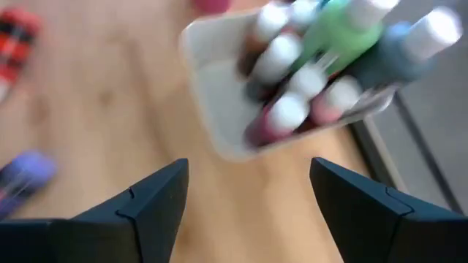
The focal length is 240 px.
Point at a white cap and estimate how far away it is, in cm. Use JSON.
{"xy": [436, 31], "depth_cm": 16.1}
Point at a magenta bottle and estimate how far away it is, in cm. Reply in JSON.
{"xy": [281, 116], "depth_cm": 19.4}
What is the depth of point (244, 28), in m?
0.26
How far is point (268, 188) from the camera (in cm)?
27.8
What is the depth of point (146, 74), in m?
0.29
